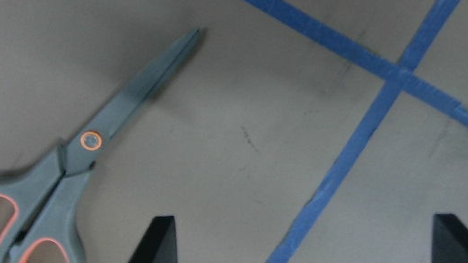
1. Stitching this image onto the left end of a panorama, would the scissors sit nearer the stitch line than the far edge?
no
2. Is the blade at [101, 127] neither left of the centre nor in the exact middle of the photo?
no
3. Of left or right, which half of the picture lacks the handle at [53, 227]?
right
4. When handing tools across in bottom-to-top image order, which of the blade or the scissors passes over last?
the blade
